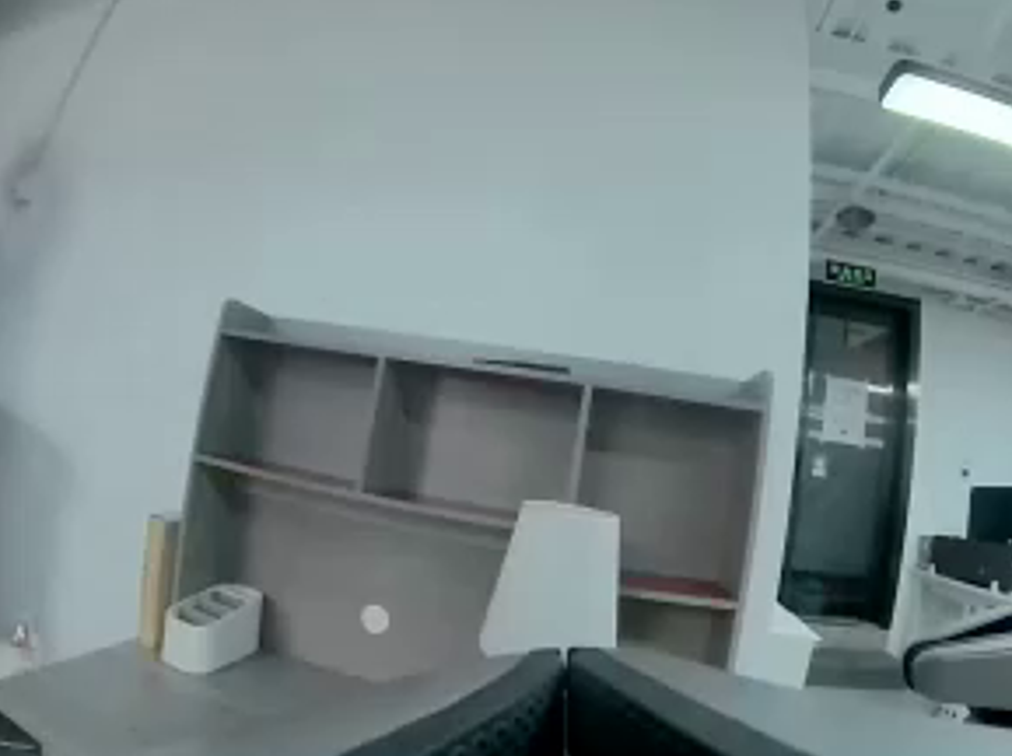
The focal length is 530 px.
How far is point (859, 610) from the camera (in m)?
3.587
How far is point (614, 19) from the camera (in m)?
1.011
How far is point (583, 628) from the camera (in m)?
0.573
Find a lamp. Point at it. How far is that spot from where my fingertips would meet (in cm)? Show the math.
Where the fingertips would meet: at (587, 645), depth ≈ 11.0 cm
Lamp: at (551, 575), depth ≈ 57.5 cm
Forward = object depth − fingertip depth = 57.5 − 11.0 = 46.5 cm
Right of the fingertips ≈ -0.8 cm
Down from the fingertips ≈ 14.2 cm
Total distance = √(forward² + right² + down²) = √(46.5² + (-0.8)² + 14.2²) = 48.6 cm
